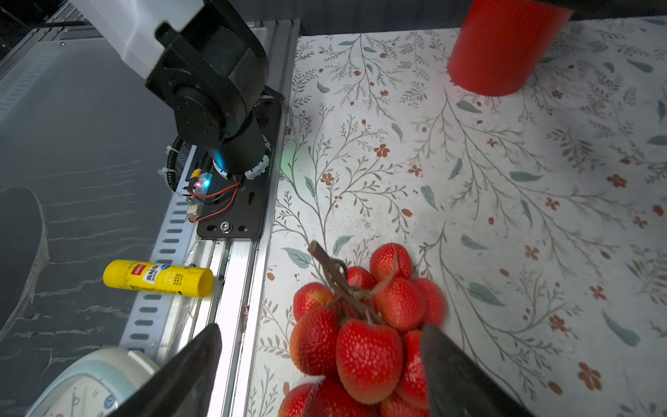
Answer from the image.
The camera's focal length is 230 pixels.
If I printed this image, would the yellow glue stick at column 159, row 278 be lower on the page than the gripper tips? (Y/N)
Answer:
N
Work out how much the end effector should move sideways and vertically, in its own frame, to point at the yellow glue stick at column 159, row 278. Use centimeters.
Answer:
left by 14.6 centimetres, then down by 6.6 centimetres
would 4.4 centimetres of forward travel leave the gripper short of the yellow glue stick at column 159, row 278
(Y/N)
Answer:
Y
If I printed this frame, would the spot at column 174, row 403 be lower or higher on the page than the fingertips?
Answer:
lower
